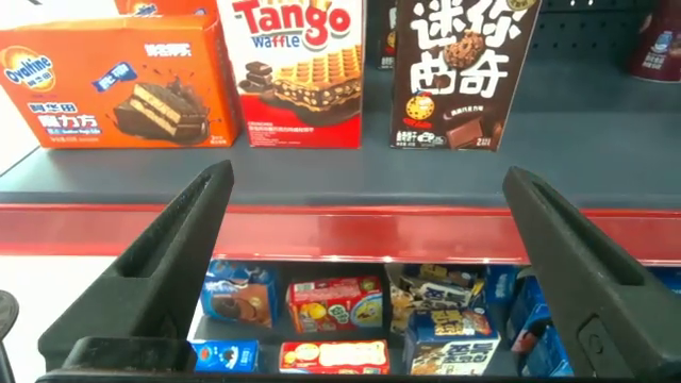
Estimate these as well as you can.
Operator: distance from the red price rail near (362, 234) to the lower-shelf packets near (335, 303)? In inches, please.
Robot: approx. 13.5 in
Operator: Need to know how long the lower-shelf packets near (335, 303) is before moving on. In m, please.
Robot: approx. 0.147 m
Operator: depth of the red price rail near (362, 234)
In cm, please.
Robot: approx. 25.3 cm
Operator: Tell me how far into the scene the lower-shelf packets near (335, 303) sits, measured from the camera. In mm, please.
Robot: approx. 564 mm
